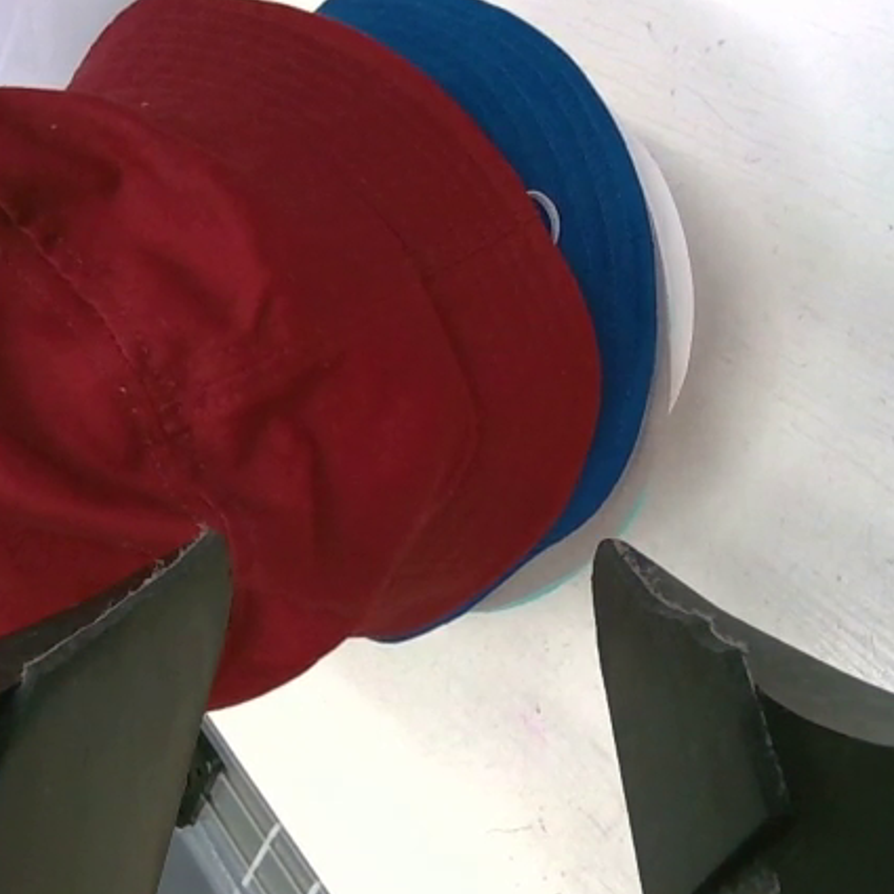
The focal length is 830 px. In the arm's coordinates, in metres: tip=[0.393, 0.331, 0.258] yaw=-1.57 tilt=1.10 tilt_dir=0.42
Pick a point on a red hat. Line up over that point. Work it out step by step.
Red hat: pixel (236, 287)
Where the gripper would land: (792, 534)
Error right in the picture ≈ -0.053 m
Error up in the picture ≈ 0.058 m
Picture right, in the arm's axes = (cos(yaw), sin(yaw)) = (cos(-1.57), sin(-1.57)) = (0.001, -1.000)
Picture up, in the arm's axes = (-sin(yaw), cos(yaw)) = (1.000, 0.001)
Move = error right × picture right + error up × picture up = -0.053 × (0.001, -1.000) + 0.058 × (1.000, 0.001) = (0.058, 0.053) m
New position = tip + move = (0.393, 0.331) + (0.058, 0.053) = (0.451, 0.384) m
Distance to move = √(0.058² + 0.053²) = 0.079 m
Lined up before the move (within 0.02 m)? 0.079 ≥ 0.02, so no
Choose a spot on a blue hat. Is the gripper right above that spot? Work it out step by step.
Blue hat: pixel (520, 87)
Where the gripper would land: (792, 534)
Error right in the picture ≈ -0.039 m
Error up in the picture ≈ 0.140 m
Picture right, in the arm's axes = (cos(yaw), sin(yaw)) = (cos(-1.57), sin(-1.57)) = (0.001, -1.000)
Picture up, in the arm's axes = (-sin(yaw), cos(yaw)) = (1.000, 0.001)
Move = error right × picture right + error up × picture up = -0.039 × (0.001, -1.000) + 0.140 × (1.000, 0.001) = (0.140, 0.039) m
New position = tip + move = (0.393, 0.331) + (0.140, 0.039) = (0.533, 0.370) m
Distance to move = √(0.140² + 0.039²) = 0.145 m
Lined up (within 0.02 m)? 0.145 ≥ 0.02, so no
